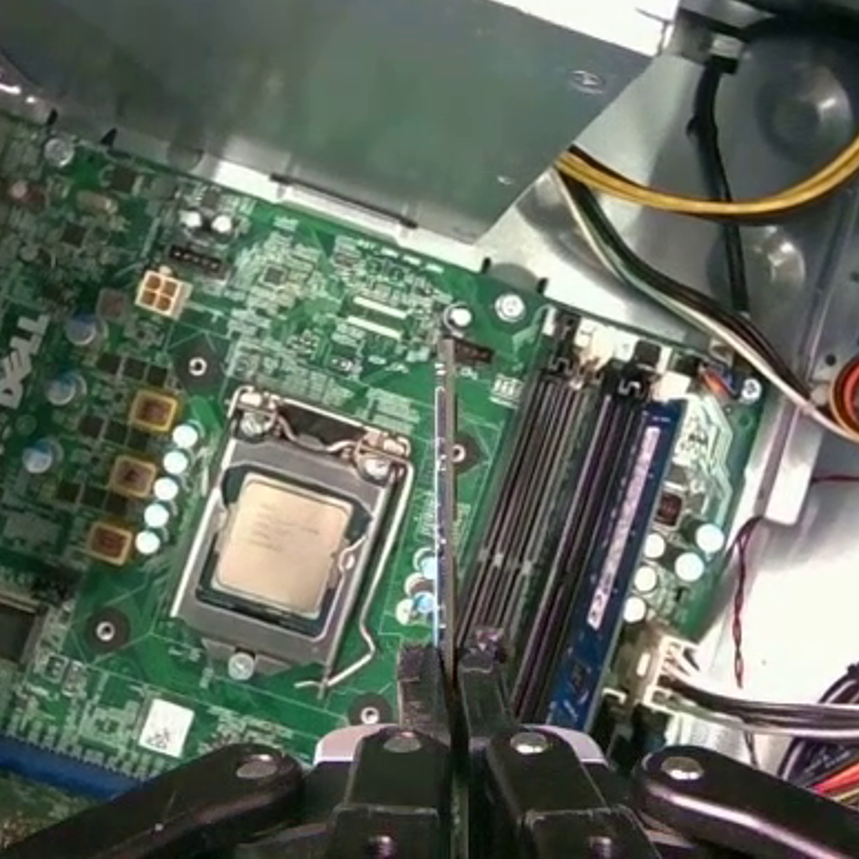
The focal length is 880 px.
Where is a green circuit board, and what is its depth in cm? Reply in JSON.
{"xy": [9, 604], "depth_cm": 23.4}
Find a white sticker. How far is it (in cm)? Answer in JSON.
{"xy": [167, 720], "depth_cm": 23.6}
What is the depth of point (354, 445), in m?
0.240
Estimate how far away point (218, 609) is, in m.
0.234
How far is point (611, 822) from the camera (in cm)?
8.5
